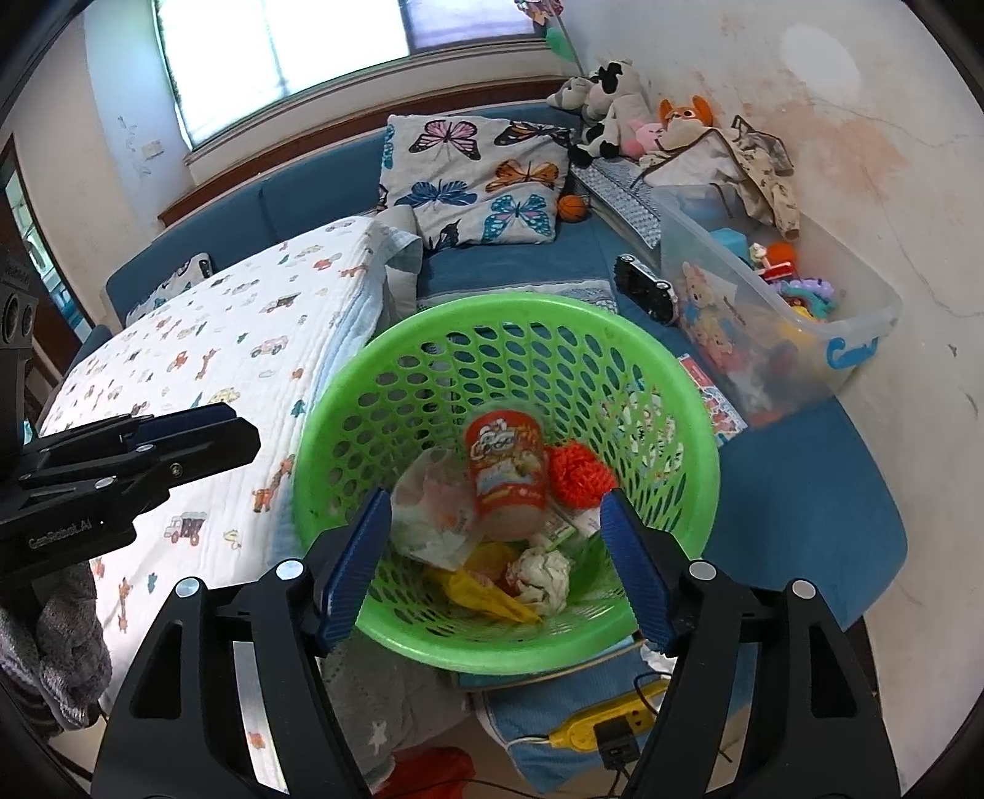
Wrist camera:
Suppose a robot must pull the green basket seen at (x=689, y=504), not push it, so it lines up with the image centre. Which side of the green basket seen at (x=689, y=504) should the gripper hold, left or right?
Answer:
Left.
The red paper cup seen at (x=508, y=477) is bigger than the butterfly pillow seen at (x=474, y=182) in real life: true or false?
Answer:
False.
